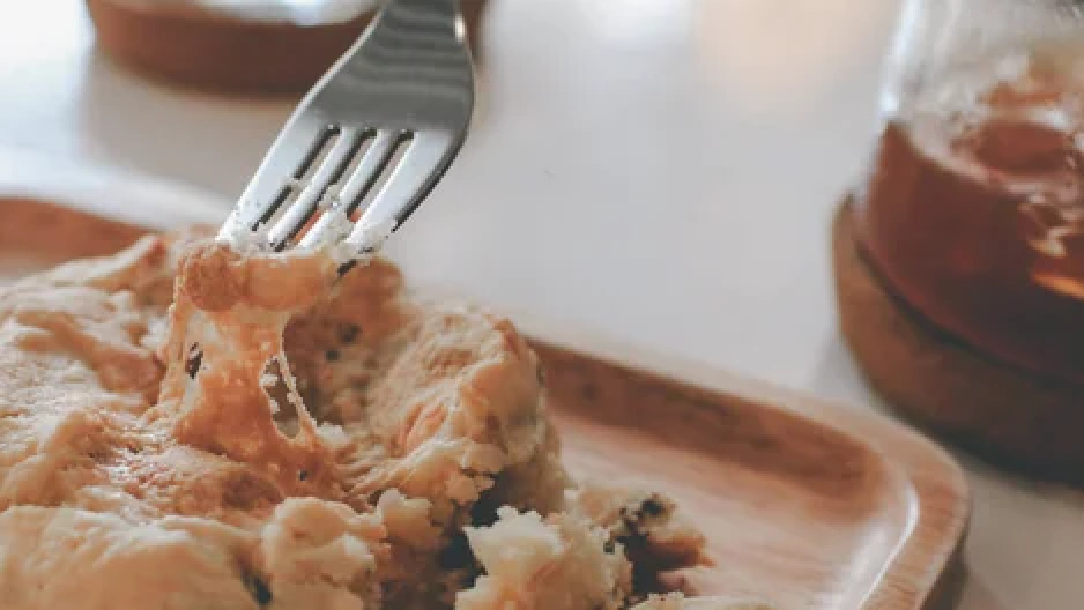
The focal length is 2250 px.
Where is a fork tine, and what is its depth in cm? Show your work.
Location: (317, 186)
Edge pixels: (271, 246), (361, 130)
Size in pixels = sqrt((361 - 271)^2 + (246 - 130)^2) = 147 px
Real size ≈ 2.4 cm
Distance = focal length * real size / size in pixels = 2250 * 2.4 / 147 = 36.7 cm
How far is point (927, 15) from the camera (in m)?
0.42
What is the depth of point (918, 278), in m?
0.40
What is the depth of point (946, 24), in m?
0.41
